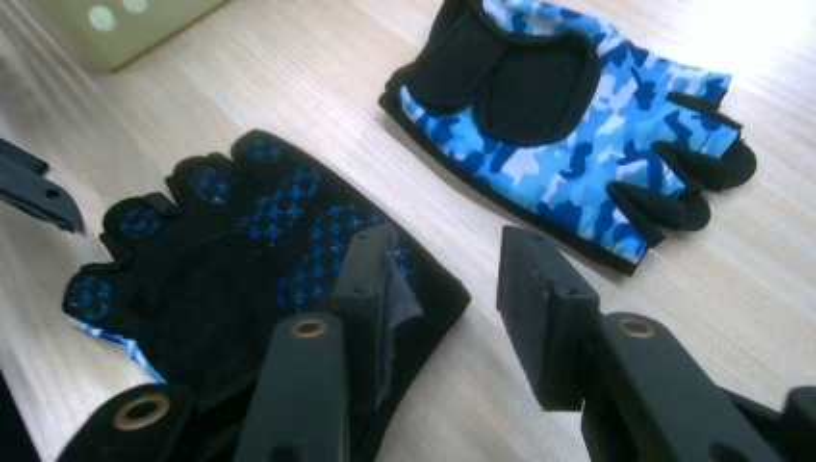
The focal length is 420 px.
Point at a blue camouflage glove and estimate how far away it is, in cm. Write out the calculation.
Position in the image: (576, 126)
Endpoints: (432, 33), (700, 190)
Size in the image = √((700 - 432)² + (190 - 33)²) = 311 px
Real size ≈ 11.2 cm
Depth = focal length × real size / size in the image = 420 × 11.2 / 311 = 15.1 cm
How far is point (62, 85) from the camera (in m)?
0.19
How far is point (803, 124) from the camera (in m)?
0.15
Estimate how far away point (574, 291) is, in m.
0.07
